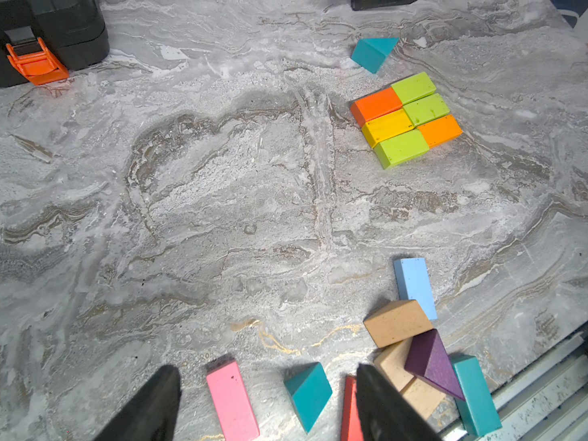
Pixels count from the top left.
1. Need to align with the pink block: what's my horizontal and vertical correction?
Left 3.2 cm, then down 14.8 cm.
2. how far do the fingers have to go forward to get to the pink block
8.3 cm.
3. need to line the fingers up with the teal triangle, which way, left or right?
Right.
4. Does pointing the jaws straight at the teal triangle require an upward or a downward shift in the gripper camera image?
Up.
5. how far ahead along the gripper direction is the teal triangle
34.7 cm.
